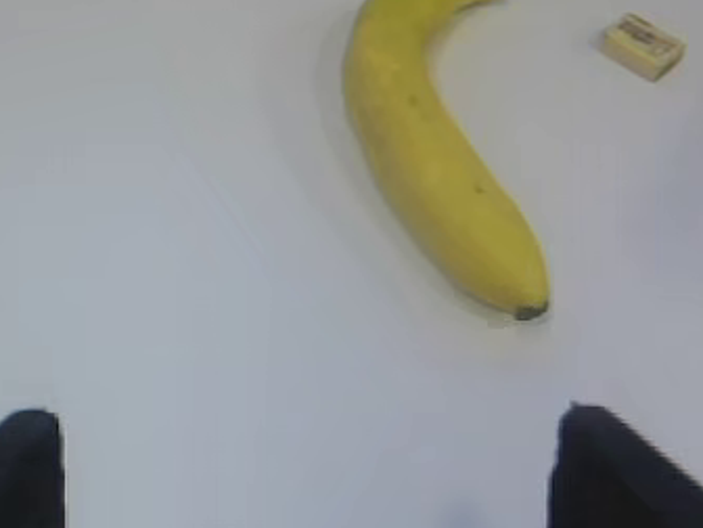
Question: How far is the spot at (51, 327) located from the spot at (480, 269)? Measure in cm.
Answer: About 16.2 centimeters.

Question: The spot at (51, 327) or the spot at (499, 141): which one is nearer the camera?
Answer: The spot at (51, 327).

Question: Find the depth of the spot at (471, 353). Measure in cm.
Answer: About 38.8 centimeters.

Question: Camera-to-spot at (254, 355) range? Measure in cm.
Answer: About 38.1 centimeters.

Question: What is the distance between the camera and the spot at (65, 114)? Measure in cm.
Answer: About 44.4 centimeters.

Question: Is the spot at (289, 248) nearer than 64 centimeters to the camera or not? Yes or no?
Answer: Yes.

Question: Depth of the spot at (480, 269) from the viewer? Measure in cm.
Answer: About 38.6 centimeters.

